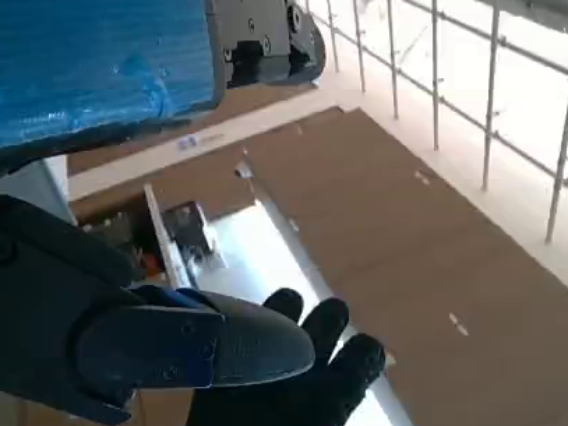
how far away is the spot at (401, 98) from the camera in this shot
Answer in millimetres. ~4116 mm.
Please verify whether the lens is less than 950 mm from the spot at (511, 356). No.
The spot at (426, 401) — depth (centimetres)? ~210.1 cm.
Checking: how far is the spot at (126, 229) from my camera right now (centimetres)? ~332.5 cm.
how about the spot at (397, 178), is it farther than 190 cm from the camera Yes.
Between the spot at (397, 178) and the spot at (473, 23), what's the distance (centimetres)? ~96.9 cm.
